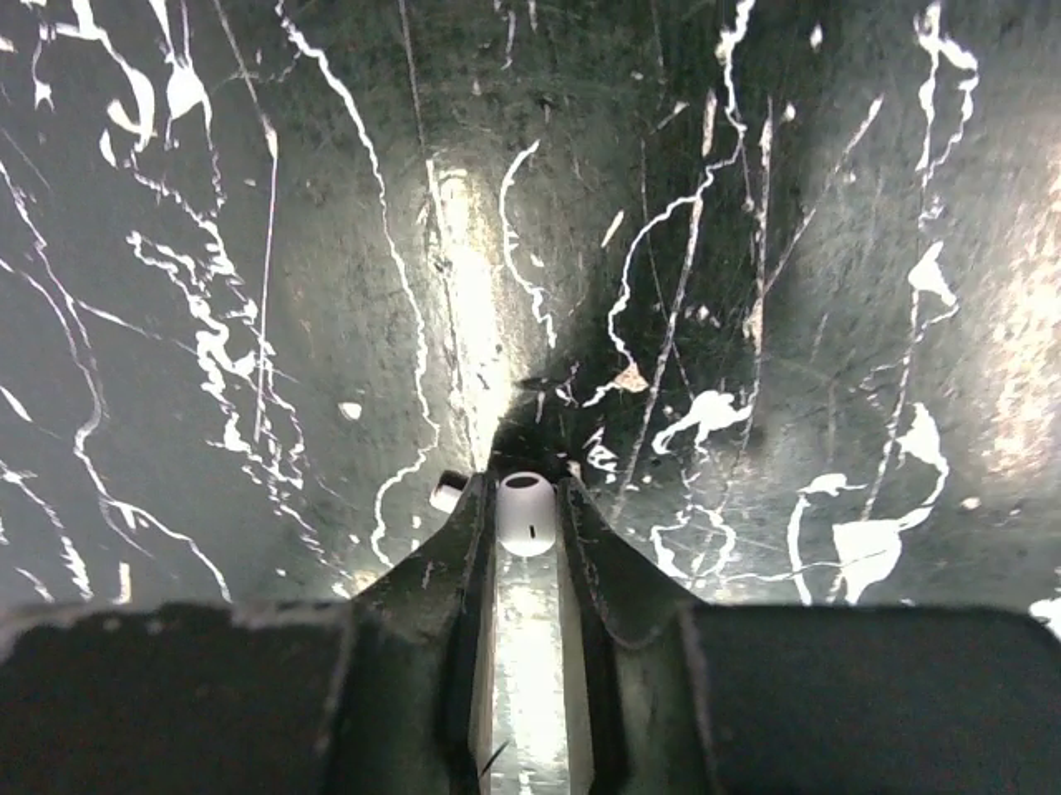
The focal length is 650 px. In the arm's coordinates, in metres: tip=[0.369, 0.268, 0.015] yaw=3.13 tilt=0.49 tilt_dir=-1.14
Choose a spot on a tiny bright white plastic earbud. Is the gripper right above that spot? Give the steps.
Tiny bright white plastic earbud: pixel (526, 514)
Where the gripper would land: (529, 488)
Gap right in the image ≈ 0.000 m
Gap up in the image ≈ -0.005 m
Image right, in the arm's axes = (cos(yaw), sin(yaw)) = (cos(3.13), sin(3.13)) = (-1.000, 0.012)
Image up, in the arm's axes = (-sin(yaw), cos(yaw)) = (-0.012, -1.000)
Move = gap right * image right + gap up * image up = 0.000 * (-1.000, 0.012) + (-0.005) * (-0.012, -1.000) = (0.000, 0.005) m
Target = tip + move = (0.369, 0.268) + (0.000, 0.005) = (0.369, 0.273) m
Length of the move = sqrt(0.000^2 + 0.005^2) = 0.005 m
Lined up (within 0.02 m)? 0.005 < 0.02, so yes
